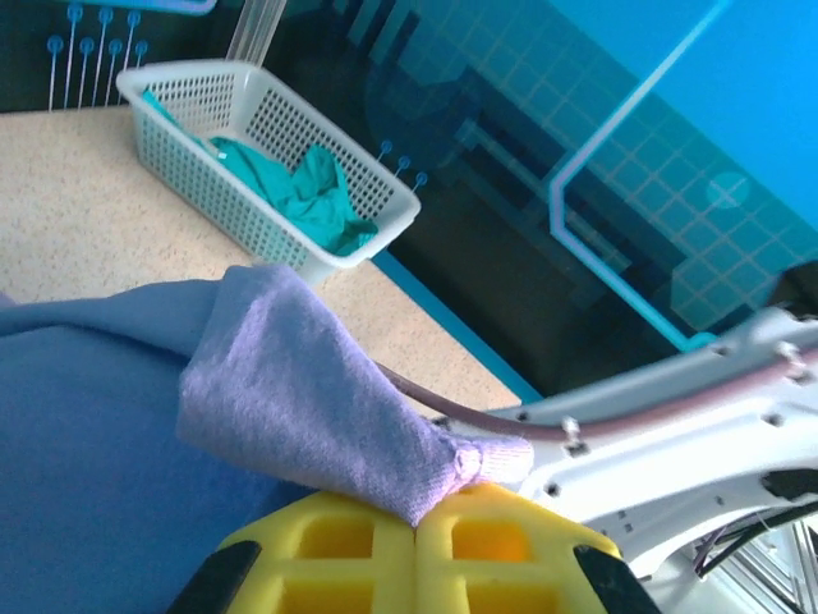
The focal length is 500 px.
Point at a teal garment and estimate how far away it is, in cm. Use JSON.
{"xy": [311, 197], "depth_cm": 71.5}
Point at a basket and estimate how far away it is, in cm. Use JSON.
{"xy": [234, 101], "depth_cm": 74.2}
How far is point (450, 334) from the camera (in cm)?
76.6
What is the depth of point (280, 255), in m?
0.588
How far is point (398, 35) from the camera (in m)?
0.676
